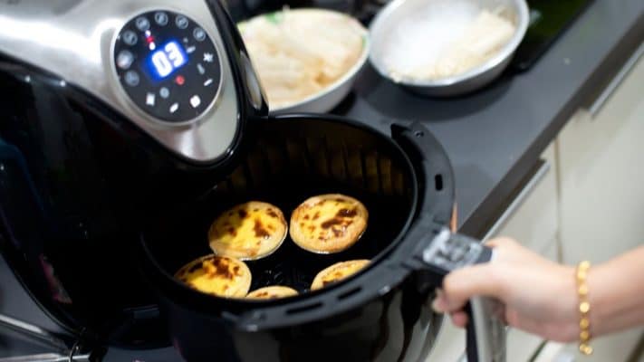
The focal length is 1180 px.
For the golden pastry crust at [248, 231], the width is 6 cm.
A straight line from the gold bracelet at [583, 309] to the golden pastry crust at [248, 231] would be 28 cm long.
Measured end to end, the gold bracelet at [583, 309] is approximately 7 cm.
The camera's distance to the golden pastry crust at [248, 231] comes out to 97 cm.
